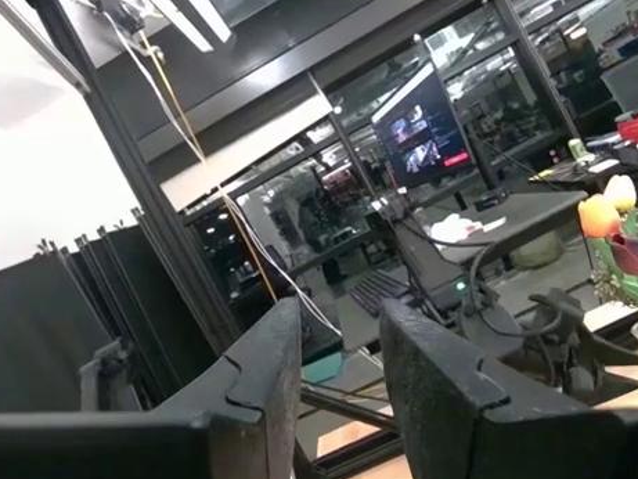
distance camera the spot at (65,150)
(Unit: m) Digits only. 3.014
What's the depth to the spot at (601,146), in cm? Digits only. 253.7
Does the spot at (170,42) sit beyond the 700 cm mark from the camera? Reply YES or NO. NO
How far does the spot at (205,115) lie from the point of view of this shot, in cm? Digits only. 358.5
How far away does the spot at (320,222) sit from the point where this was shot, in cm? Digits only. 372.5
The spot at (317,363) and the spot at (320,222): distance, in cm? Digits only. 119.8
